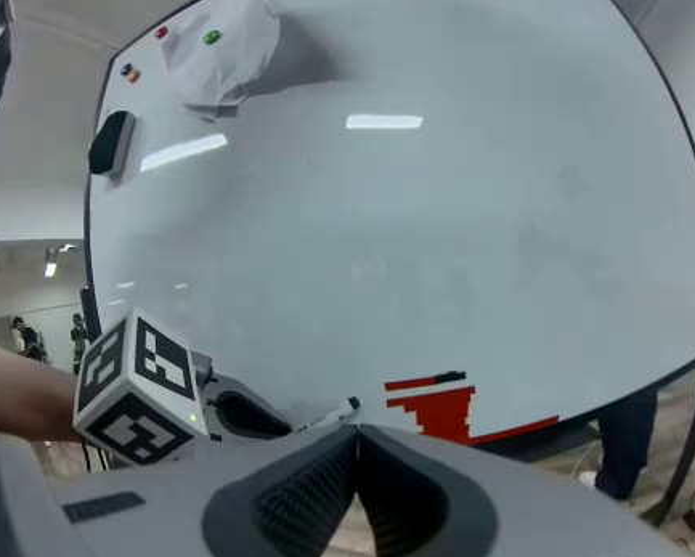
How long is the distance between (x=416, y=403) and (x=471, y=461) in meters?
0.214

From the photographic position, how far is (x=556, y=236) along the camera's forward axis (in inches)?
9.12

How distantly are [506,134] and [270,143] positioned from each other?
28.6 cm

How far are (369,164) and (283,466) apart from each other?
27.8 centimetres

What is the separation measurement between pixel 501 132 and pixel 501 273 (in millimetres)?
172

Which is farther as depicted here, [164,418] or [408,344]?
[408,344]

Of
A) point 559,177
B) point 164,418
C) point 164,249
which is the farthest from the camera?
point 164,249

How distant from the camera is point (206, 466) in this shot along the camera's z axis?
0.173 feet

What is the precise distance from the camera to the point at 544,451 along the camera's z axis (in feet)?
0.702

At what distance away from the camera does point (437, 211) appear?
25.1 centimetres

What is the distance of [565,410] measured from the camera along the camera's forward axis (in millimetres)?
220

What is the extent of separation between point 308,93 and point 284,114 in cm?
4.1

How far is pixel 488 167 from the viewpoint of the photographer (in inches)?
9.61

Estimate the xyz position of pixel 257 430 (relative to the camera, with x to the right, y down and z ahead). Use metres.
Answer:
(-0.099, 0.162, 0.222)

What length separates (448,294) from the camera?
0.248 m

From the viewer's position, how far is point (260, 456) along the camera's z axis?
0.064 meters

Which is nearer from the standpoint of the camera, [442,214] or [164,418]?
[164,418]

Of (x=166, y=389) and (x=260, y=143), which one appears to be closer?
(x=166, y=389)

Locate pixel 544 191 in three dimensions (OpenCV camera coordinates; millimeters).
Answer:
(231, -109, 234)

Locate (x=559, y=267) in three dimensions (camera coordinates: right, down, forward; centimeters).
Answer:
(24.8, -1.9, 23.0)

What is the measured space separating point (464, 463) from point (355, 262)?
219 millimetres

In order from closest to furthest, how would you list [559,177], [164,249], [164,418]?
[164,418] < [559,177] < [164,249]

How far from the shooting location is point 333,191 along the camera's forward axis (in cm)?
26.7
